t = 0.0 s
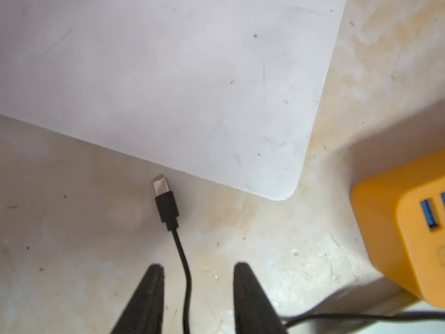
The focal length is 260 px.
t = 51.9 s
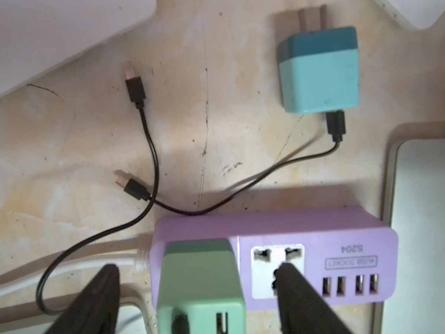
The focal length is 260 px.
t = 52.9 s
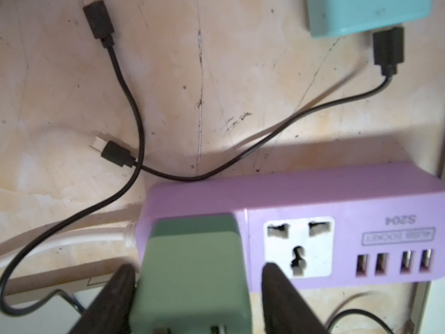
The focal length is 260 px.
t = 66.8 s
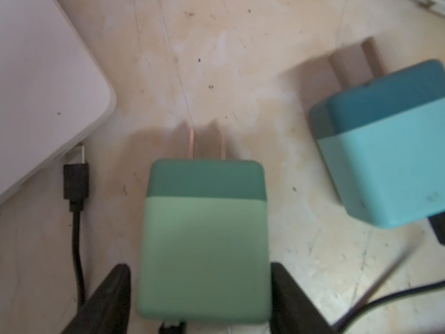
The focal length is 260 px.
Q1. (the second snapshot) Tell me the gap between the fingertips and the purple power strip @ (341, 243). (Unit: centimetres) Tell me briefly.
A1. Roughly 11.2cm.

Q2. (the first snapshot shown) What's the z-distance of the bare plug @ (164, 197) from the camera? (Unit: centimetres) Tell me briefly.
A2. Depth: 12.8cm.

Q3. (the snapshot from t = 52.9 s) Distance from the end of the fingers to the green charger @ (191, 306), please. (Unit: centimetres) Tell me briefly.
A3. About 1.5cm from the green charger @ (191, 306).

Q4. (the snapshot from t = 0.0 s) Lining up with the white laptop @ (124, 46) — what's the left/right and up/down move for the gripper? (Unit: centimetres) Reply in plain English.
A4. Needs 3.4cm left and 6.7cm up to point at the white laptop @ (124, 46).

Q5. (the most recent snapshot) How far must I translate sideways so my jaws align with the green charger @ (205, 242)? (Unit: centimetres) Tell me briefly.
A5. 0.3cm right to line up with the green charger @ (205, 242).

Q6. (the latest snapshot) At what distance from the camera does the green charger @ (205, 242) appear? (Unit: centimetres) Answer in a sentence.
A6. It's roughly 7.9cm from the lens.

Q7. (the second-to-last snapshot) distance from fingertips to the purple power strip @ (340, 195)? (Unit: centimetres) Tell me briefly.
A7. Roughly 7.7cm.

